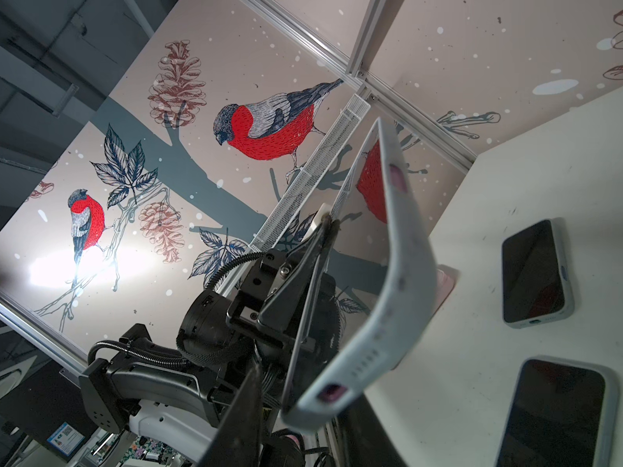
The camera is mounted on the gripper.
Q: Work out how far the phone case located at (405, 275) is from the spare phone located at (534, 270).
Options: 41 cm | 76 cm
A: 41 cm
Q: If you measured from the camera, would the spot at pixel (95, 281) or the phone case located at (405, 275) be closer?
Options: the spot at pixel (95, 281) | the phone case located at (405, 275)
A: the phone case located at (405, 275)
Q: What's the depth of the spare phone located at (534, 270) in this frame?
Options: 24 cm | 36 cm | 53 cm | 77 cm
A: 36 cm
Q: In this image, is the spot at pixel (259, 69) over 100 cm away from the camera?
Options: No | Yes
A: No
